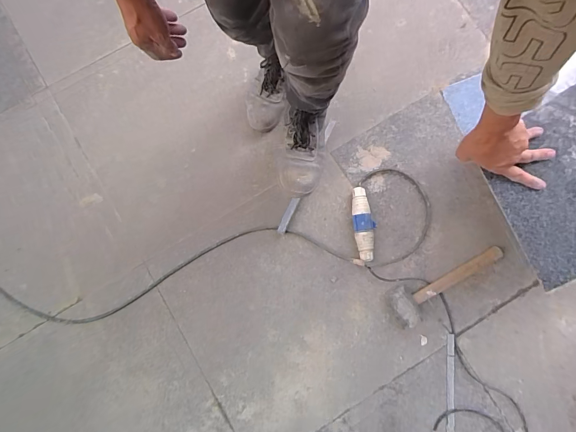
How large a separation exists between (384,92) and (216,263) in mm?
704

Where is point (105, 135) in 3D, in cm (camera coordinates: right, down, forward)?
(-53.2, -23.5, 95.6)

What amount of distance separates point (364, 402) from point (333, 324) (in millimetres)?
204

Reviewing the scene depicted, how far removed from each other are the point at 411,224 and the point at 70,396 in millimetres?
1011

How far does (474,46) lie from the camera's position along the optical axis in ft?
3.31

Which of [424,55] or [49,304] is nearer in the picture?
[49,304]

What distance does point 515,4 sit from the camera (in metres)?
0.28

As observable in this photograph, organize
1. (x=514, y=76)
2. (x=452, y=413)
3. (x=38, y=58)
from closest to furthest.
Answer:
(x=514, y=76) < (x=452, y=413) < (x=38, y=58)

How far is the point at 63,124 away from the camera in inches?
37.75

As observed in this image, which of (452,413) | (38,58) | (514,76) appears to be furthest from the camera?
(38,58)

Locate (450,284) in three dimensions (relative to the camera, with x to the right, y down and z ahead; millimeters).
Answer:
(428, 181, 860)

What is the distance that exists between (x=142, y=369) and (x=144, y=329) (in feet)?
0.34

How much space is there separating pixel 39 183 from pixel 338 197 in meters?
0.84

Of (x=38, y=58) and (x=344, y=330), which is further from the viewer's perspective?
(x=38, y=58)

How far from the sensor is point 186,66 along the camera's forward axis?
39.22 inches

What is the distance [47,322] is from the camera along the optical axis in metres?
0.90

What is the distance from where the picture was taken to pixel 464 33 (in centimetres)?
101.9

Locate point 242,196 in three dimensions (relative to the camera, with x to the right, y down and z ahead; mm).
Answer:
(-130, -56, 938)

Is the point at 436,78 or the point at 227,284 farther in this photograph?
the point at 436,78

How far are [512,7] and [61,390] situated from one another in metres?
1.15

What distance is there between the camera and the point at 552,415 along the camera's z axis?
841 mm

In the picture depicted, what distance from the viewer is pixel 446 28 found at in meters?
1.03

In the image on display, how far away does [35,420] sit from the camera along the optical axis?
84.1 cm
